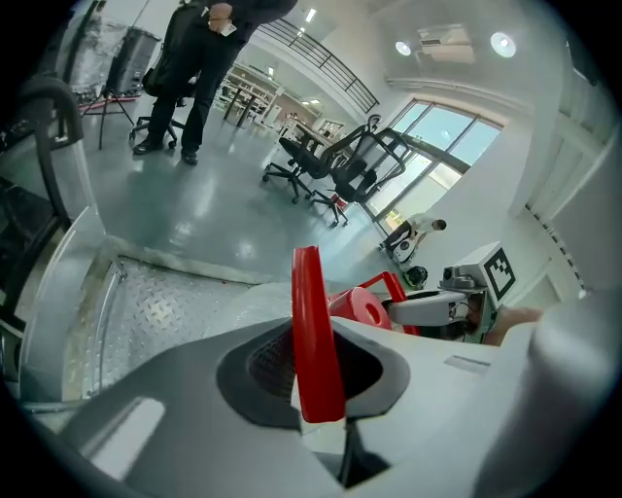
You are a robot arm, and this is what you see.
What is the distance between the camera and point x=214, y=206 (feet)?
roughly 2.5 ft
Identify the one closer to the camera: point x=176, y=232 or point x=380, y=236.
point x=176, y=232
Find the distance between the red handle at x=314, y=331 and point x=214, y=206. [feet]
roughly 3.0 ft
Answer this for the image: the red handle at x=314, y=331 closer to the camera than point x=362, y=253?
yes
Distance of point x=389, y=264 from the lens (feet)?
roughly 7.5 ft
